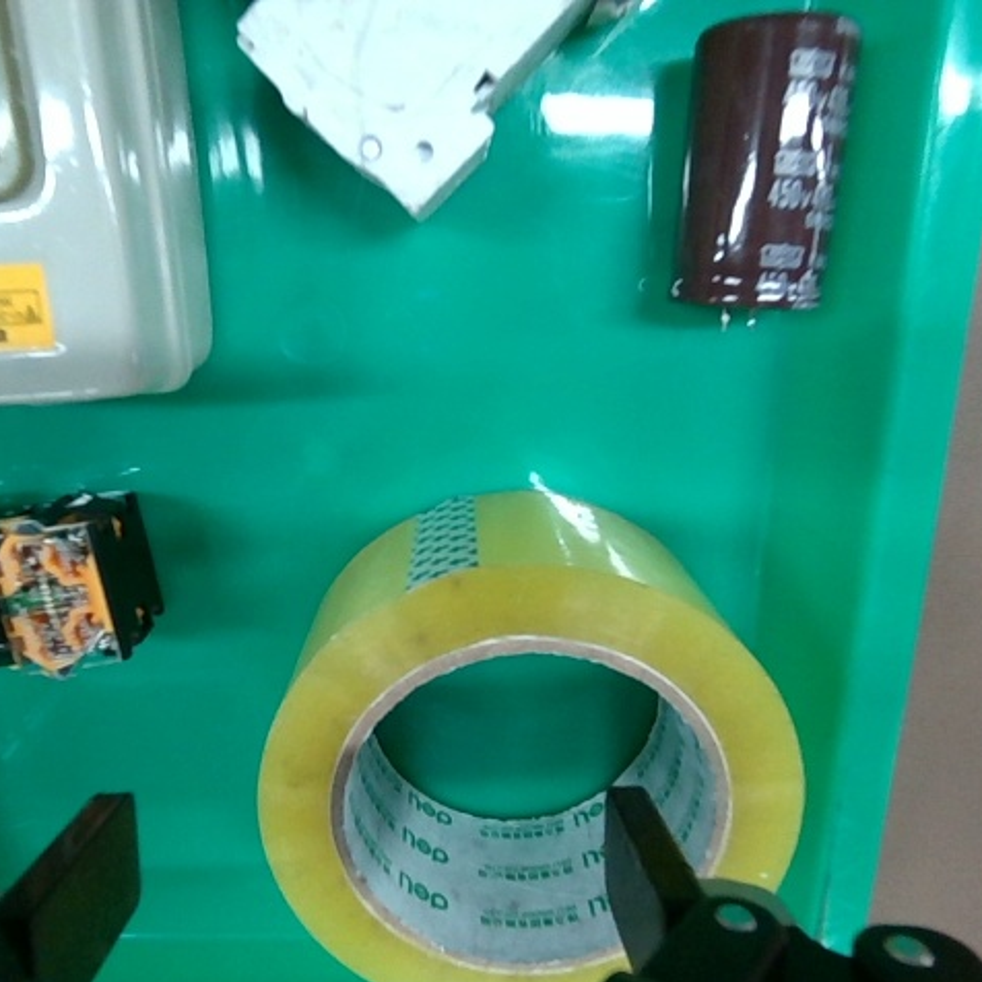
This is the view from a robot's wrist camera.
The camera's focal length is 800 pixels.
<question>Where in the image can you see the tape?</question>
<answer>(440, 622)</answer>
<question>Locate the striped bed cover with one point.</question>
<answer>No striped bed cover in view.</answer>
